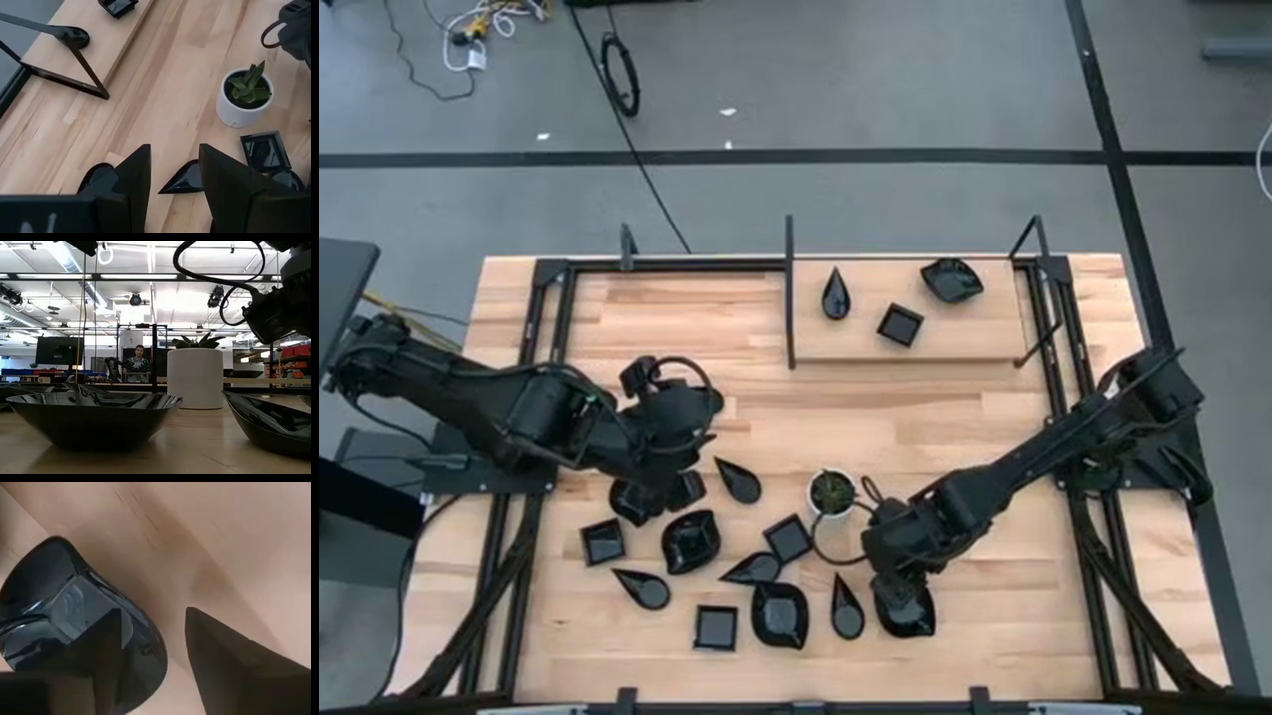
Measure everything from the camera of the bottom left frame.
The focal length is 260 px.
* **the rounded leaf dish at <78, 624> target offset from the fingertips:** left: 33 millimeters / down: 0 millimeters / back: 4 millimeters
